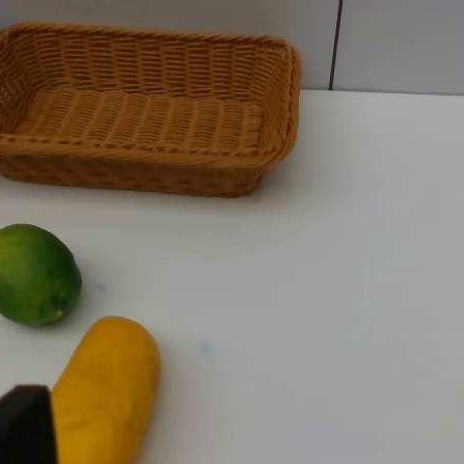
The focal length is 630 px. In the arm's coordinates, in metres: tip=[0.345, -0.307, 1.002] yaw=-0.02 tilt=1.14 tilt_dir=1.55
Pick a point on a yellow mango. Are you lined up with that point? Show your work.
Yellow mango: pixel (104, 393)
Going straight down, the gripper lands: below the image
Error right in the image ~ -0.080 m
Error up in the image ~ 0.128 m
Image right, in the arm's axes = (cos(yaw), sin(yaw)) = (cos(-0.02), sin(-0.02)) = (1.000, -0.020)
Image up, in the arm's axes = (-sin(yaw), cos(yaw)) = (0.020, 1.000)
Move = error right * image right + error up * image up = -0.080 * (1.000, -0.020) + 0.128 * (0.020, 1.000) = (-0.077, 0.130) m
New position = tip + move = (0.345, -0.307) + (-0.077, 0.130) = (0.268, -0.177) m
Distance to move = sqrt((-0.077)**2 + 0.130**2) = 0.151 m
Lined up (within 0.02 m)? 0.151 >= 0.02, so no
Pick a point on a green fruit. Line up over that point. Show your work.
Green fruit: pixel (28, 274)
Going straight down, the gripper lands: below the image
Error right in the image ~ -0.142 m
Error up in the image ~ 0.219 m
Image right, in the arm's axes = (cos(yaw), sin(yaw)) = (cos(-0.02), sin(-0.02)) = (1.000, -0.020)
Image up, in the arm's axes = (-sin(yaw), cos(yaw)) = (0.020, 1.000)
Move = error right * image right + error up * image up = -0.142 * (1.000, -0.020) + 0.219 * (0.020, 1.000) = (-0.138, 0.222) m
New position = tip + move = (0.345, -0.307) + (-0.138, 0.222) = (0.207, -0.085) m
Distance to move = sqrt((-0.138)**2 + 0.222**2) = 0.261 m
Already lined up (within 0.02 m)? 0.261 >= 0.02, so no
